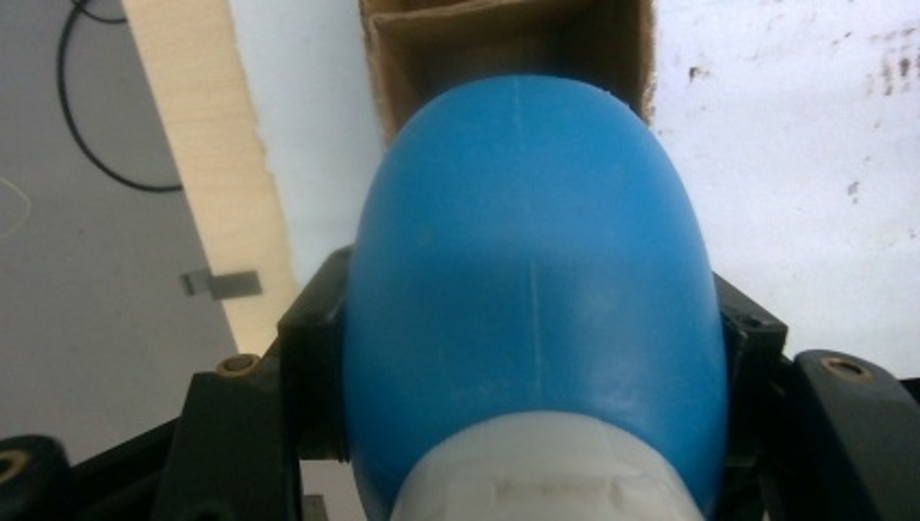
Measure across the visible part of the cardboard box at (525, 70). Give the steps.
Actual size ≈ 9.9 cm
Edges: (372, 70), (649, 70)
Size in the image = 649 - 372 = 277 px
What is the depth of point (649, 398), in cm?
6.4
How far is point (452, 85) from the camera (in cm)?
32.3
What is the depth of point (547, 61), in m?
0.315
